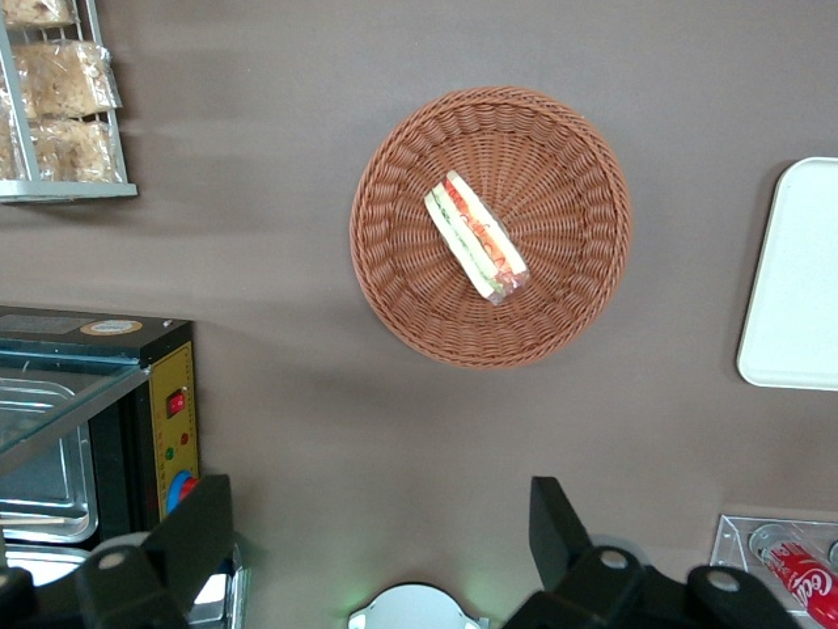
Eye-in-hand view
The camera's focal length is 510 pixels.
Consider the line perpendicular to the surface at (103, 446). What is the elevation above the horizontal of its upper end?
74°
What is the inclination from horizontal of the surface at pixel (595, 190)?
60°
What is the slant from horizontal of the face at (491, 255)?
41°
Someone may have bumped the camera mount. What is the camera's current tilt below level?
76°
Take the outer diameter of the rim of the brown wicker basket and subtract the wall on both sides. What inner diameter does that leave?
28 centimetres
